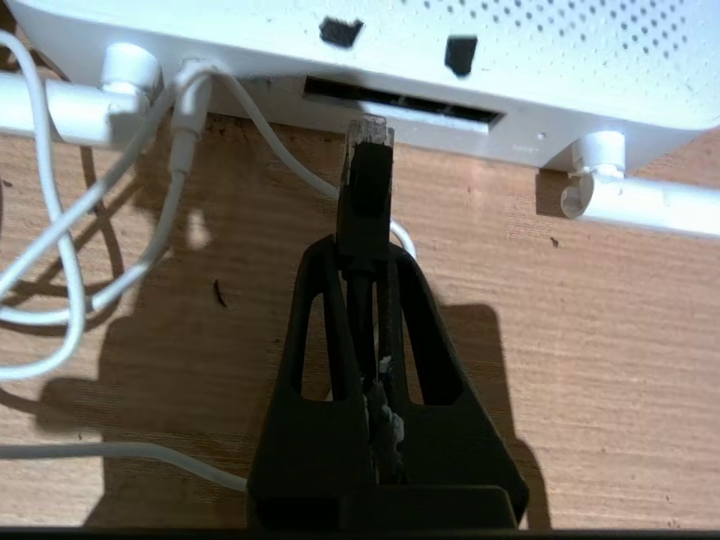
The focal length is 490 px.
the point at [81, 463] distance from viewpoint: 11.8 centimeters
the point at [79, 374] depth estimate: 12.3 centimeters
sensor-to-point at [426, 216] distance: 15.8 centimeters
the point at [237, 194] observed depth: 14.5 centimeters
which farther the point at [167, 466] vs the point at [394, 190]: The point at [394, 190]
